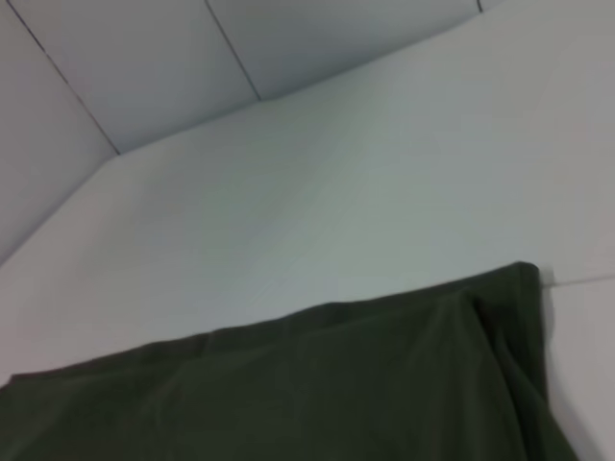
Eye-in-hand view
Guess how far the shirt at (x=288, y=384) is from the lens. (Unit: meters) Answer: ~0.398 meters
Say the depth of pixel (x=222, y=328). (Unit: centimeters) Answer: ~49.8 centimeters
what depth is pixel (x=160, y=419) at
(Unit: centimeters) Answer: ~43.9 centimeters
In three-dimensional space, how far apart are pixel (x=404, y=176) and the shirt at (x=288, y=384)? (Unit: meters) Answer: ~0.254 meters
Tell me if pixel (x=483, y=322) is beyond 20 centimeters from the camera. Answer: Yes
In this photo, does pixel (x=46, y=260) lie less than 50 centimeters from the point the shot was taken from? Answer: No
